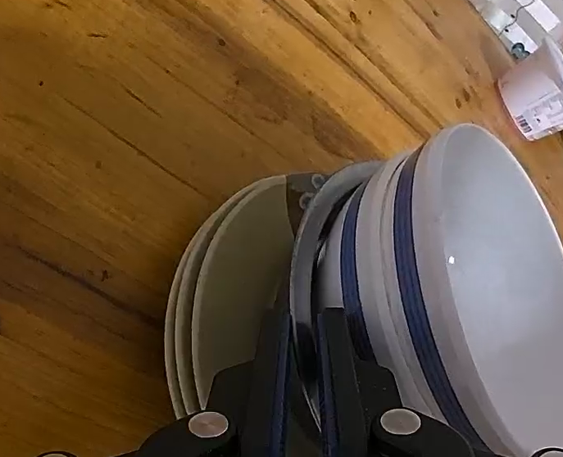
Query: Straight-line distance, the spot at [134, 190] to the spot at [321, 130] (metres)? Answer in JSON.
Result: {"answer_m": 0.126}
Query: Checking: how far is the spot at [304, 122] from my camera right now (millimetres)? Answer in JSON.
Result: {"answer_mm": 267}
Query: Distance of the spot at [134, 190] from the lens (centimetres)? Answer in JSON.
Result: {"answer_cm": 18.4}
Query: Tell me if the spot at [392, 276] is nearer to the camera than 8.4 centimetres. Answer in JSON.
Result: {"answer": false}
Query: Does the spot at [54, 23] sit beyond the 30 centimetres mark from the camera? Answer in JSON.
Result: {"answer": false}
